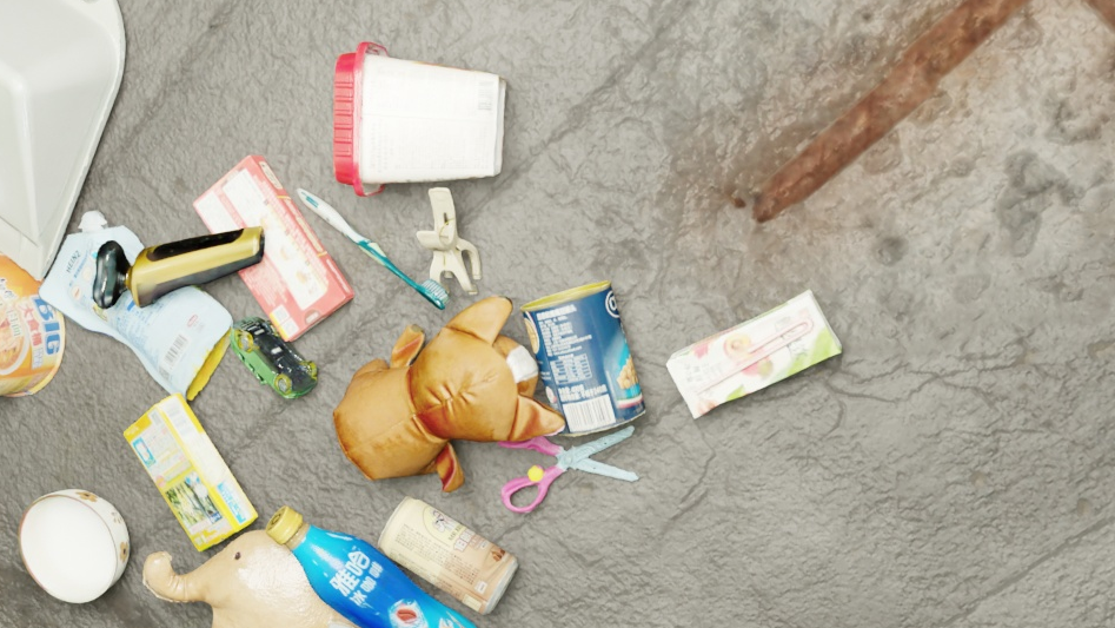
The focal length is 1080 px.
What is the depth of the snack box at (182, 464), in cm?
102.5
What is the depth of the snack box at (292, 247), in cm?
96.4
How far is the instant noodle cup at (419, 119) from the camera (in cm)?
85.5
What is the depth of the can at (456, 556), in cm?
95.8
